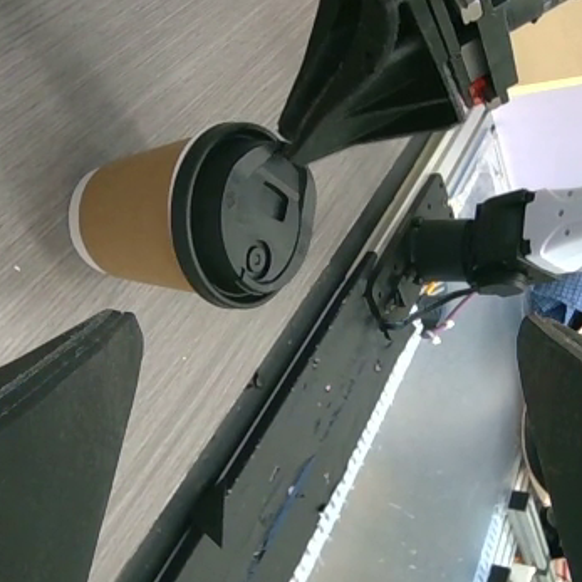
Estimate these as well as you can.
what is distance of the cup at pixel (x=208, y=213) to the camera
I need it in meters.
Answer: 0.284 meters
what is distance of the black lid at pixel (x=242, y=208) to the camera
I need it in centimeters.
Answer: 29.5 centimeters
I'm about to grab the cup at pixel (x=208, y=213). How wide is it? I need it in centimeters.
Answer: 7.9 centimeters
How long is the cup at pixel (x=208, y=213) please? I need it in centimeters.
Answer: 11.7 centimeters
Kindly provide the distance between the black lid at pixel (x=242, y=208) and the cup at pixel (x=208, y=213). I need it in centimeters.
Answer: 1.7 centimeters
